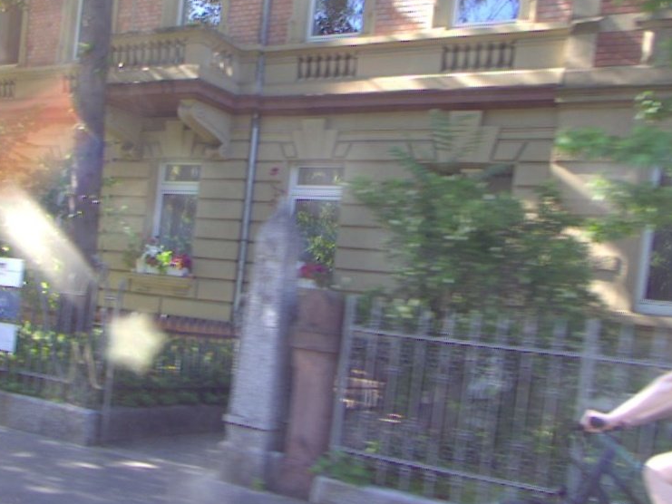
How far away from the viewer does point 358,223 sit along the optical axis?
513 inches

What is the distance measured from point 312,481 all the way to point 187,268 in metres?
8.33

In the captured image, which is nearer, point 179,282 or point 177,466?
point 177,466

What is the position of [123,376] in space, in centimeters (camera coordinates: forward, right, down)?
(810, -197, 111)

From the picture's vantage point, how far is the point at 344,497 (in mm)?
6041

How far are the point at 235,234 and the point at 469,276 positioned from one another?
791 centimetres

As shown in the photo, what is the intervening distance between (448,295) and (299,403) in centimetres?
125

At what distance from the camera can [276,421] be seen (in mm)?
6415

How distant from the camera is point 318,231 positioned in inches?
564

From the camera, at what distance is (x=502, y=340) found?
5877mm

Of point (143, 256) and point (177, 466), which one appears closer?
point (177, 466)

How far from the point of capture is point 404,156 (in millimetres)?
7032

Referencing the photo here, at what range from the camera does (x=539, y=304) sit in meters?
6.32

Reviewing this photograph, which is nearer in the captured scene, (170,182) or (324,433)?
(324,433)

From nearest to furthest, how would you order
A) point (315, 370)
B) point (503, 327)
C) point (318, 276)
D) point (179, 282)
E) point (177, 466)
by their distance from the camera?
point (503, 327), point (315, 370), point (177, 466), point (318, 276), point (179, 282)

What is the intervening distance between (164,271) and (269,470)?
8199mm

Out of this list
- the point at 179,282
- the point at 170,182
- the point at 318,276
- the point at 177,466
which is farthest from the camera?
the point at 170,182

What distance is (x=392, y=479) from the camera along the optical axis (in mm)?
6172

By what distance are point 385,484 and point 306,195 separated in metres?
8.02

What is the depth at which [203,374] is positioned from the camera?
909 cm

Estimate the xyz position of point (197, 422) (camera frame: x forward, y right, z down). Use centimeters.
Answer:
(874, -139, 164)

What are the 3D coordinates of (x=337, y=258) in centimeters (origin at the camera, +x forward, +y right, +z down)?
(1310, 0, 10)

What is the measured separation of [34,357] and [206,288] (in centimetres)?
577
